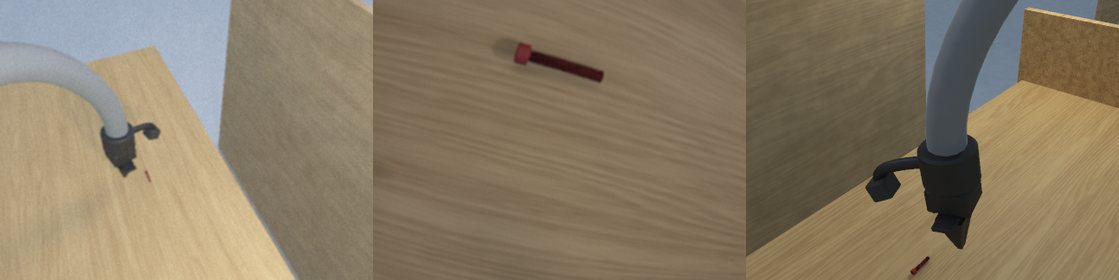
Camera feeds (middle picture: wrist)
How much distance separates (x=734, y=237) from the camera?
0.183 m

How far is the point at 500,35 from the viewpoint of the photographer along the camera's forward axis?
11.3cm

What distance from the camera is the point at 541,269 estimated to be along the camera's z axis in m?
0.176

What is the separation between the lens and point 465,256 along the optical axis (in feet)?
0.545

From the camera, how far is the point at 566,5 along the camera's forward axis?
11.0cm

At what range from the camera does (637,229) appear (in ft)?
0.548

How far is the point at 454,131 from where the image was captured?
129 millimetres

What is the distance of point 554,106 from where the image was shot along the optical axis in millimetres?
128

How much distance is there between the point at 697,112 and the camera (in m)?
0.136
